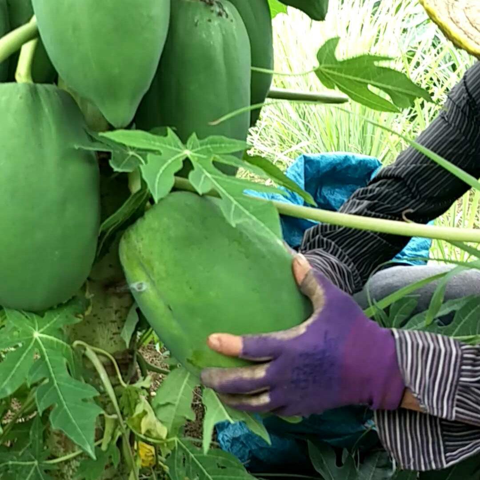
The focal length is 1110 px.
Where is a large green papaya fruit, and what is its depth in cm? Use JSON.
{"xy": [207, 278], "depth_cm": 103.4}
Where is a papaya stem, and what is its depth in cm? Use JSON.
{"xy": [306, 96], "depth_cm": 130.3}
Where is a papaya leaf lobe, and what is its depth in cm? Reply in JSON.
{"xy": [366, 77], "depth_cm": 114.9}
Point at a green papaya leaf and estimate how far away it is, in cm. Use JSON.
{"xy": [201, 173], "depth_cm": 97.3}
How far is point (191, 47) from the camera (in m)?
1.065
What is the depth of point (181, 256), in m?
1.042
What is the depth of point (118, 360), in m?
1.243
